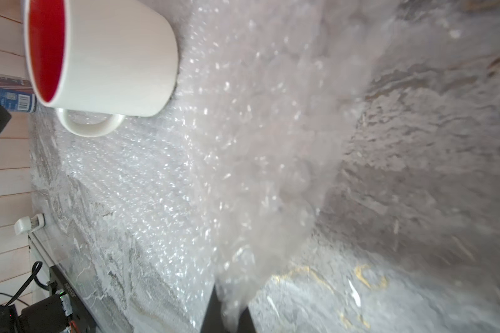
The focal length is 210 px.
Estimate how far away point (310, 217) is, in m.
0.128
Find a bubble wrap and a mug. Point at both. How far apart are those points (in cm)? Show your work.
Bubble wrap: pixel (164, 165), depth ≈ 19.4 cm
Mug: pixel (101, 48), depth ≈ 12.8 cm
Difference across the image ≈ 6.7 cm
Depth difference = 19.4 - 12.8 = 6.6 cm
Straight-line distance = √(difference across the image² + depth difference²) = √(6.7² + 6.6²) = 9.4 cm
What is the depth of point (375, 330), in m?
0.113
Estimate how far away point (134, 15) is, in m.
0.140
